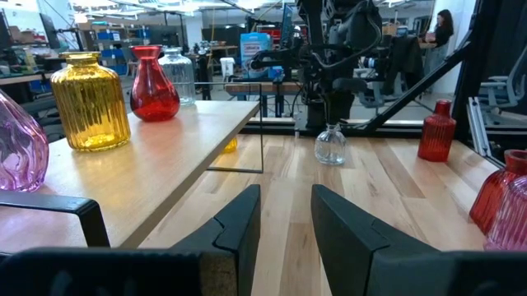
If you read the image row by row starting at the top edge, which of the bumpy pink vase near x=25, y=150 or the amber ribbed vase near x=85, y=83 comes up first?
the amber ribbed vase
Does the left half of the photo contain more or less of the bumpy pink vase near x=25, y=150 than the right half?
more
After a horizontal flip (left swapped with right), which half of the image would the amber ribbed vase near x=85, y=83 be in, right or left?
right
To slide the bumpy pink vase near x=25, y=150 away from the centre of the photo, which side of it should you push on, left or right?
right
